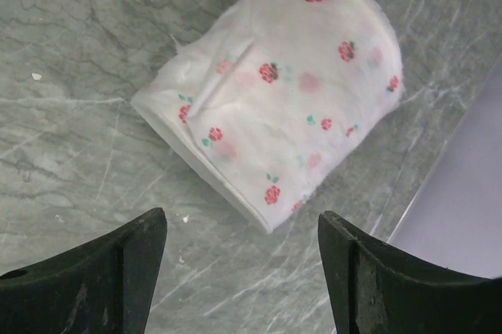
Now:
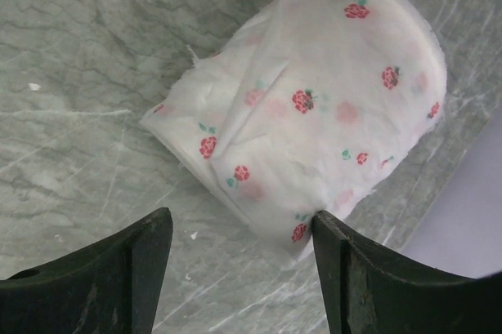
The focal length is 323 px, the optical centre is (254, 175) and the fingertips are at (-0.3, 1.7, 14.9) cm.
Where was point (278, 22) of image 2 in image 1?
[246, 7]
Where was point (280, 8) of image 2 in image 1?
out of view
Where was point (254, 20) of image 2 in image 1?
[229, 10]
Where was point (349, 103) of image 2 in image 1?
[310, 74]
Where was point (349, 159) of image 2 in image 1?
[314, 124]
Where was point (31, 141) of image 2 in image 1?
[33, 126]
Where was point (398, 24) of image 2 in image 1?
[351, 6]
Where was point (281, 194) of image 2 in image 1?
[253, 154]
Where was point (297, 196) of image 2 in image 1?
[267, 157]
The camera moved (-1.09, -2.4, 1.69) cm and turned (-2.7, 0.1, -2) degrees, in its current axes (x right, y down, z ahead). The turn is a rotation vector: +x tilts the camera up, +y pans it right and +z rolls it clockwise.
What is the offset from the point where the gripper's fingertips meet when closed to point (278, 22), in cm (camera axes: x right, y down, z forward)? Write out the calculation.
Same point in image 1: (246, 7)
Lens distortion: small
With the camera's turn undone = (246, 7) rotated by (2.7, -0.1, 2) degrees = (252, -13)
Disparity in y = -13 - 22 = -35 px
Pixels from centre = -13 - 175 = -188 px
Depth = (focal length * move down - pixels from centre * move ahead) / disparity = (323 * (-2.4) - (-188) * 1.69) / (-35) = (-775.2 - (-317.72)) / (-35) = -457.48 / (-35) = 13.1 cm
Right of the camera = (x - centre x) * depth / focal length = (278 - 254) * 13.1 / 323 = 1.0 cm
Down from the camera = (y - centre y) * depth / focal length = (22 - 175) * 13.1 / 323 = -6.2 cm
Offset = (right, down, depth) - fingertips = (1.0, -6.2, 13.1) - (-0.3, 1.7, 14.9) = (1.3, -7.9, -1.8) cm
Is that point where the fingertips would close? no
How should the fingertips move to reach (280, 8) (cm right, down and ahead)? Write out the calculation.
Same point in image 1: out of view, so can't triangulate
Depth by eye ≈ 13.8 cm
Right of the camera = (x - centre x) * depth / focal length = (280 - 254) * 13.8 / 323 = 1.1 cm
Down from the camera = (y - centre y) * depth / focal length = (8 - 175) * 13.8 / 323 = -7.1 cm
Offset = (right, down, depth) - fingertips = (1.1, -7.1, 13.8) - (-0.3, 1.7, 14.9) = (1.4, -8.8, -1.1) cm
Is that point where the fingertips would close? no
